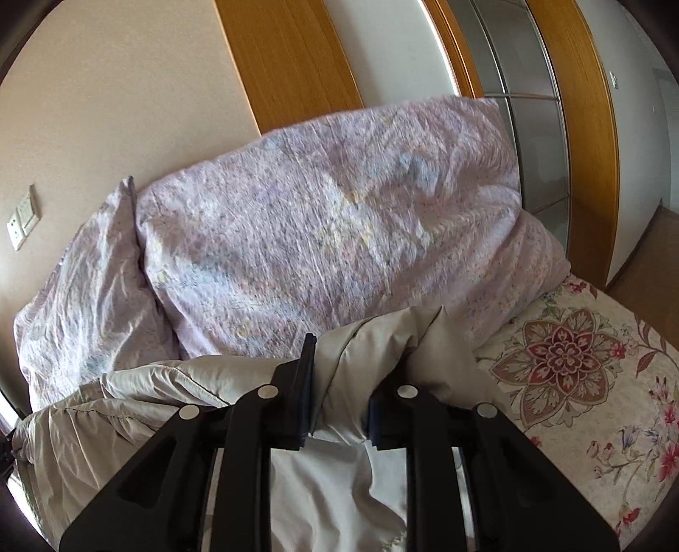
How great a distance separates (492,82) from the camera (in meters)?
0.613

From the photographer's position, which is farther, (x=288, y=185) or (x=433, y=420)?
(x=288, y=185)

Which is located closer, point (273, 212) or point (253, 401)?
point (253, 401)

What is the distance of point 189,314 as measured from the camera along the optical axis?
28.2cm

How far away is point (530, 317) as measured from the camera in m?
0.293

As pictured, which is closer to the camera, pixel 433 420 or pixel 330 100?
pixel 433 420

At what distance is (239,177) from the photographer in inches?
10.51

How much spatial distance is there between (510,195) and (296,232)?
32.1cm

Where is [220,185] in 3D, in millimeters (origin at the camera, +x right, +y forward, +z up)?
(-136, 268, 105)

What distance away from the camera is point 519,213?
12.74 inches

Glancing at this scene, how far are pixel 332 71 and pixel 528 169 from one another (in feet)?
3.109

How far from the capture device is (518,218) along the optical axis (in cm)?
32.1

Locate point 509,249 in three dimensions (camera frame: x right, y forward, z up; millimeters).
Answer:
(227, 293, 36)

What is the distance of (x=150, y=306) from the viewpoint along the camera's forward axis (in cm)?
27.6

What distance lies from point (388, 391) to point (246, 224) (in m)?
0.234

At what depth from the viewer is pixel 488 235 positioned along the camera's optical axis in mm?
288

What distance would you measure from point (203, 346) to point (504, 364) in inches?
14.42
